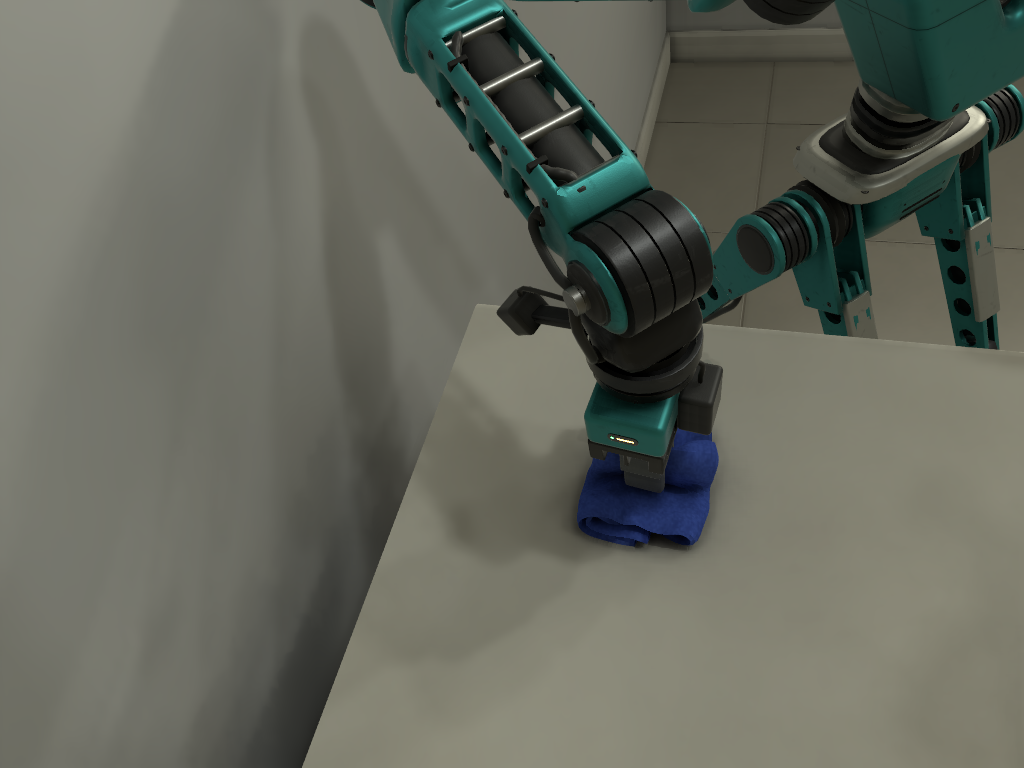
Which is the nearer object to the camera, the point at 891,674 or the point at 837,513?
the point at 891,674

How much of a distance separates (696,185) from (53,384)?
75.51 inches

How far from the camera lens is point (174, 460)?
498mm

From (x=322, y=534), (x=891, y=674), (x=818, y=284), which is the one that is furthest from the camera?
(x=818, y=284)

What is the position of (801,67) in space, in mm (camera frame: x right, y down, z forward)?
(876, -958, 2310)

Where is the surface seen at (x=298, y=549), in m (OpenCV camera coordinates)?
(-0.184, 0.142, 0.656)

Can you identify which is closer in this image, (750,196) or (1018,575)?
(1018,575)

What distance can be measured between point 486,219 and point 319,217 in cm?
41.1

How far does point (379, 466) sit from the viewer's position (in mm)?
789

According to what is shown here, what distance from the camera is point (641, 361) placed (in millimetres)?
421

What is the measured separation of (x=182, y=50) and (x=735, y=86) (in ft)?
7.085

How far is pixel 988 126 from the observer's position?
2.906ft

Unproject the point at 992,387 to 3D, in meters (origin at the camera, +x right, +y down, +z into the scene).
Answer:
(0.366, 0.003, 0.582)

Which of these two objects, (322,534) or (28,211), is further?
(322,534)

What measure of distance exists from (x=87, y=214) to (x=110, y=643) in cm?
25.4

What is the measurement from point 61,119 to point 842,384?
555 mm

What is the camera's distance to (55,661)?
425 millimetres

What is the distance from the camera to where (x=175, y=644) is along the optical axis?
51.9 cm

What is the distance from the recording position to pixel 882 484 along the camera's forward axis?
1.811ft

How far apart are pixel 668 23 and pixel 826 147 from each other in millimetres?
1693

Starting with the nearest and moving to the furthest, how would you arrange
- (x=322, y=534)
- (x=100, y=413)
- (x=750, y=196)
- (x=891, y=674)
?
(x=100, y=413)
(x=891, y=674)
(x=322, y=534)
(x=750, y=196)

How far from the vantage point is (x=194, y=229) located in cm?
49.1

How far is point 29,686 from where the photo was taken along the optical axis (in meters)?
0.411
